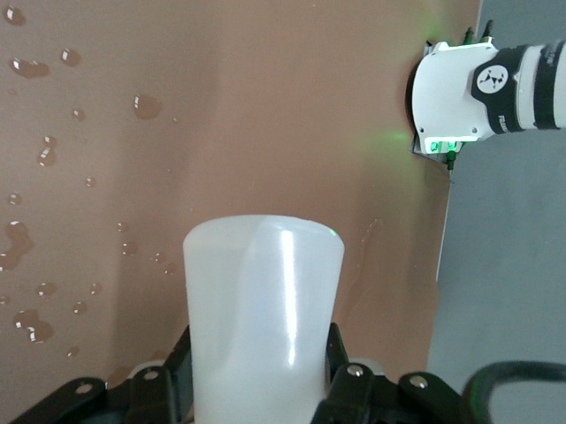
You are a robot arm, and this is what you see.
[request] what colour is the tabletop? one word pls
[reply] Brown
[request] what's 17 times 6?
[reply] 17 times 6 is 102.
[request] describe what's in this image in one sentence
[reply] A gripper with black fingers holds a translucent white cylindrical object over a brown surface with liquid drops on it, with a white and black robot part at the upper right.
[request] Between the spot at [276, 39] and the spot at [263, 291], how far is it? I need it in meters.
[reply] Close to 0.308 metres.
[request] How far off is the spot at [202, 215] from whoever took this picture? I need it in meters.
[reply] 0.320 metres.
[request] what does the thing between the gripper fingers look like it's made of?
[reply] It looks like translucent white plastic.
